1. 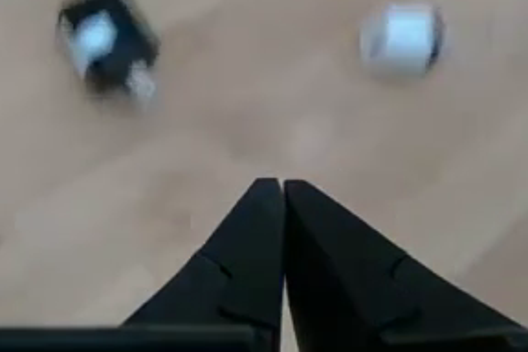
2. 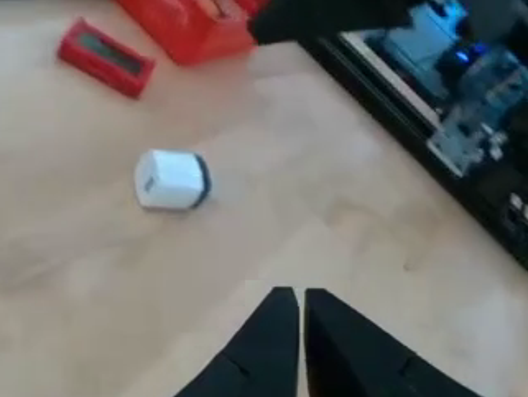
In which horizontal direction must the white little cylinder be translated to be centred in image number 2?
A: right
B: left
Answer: A
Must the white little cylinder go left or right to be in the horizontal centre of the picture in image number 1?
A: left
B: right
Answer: A
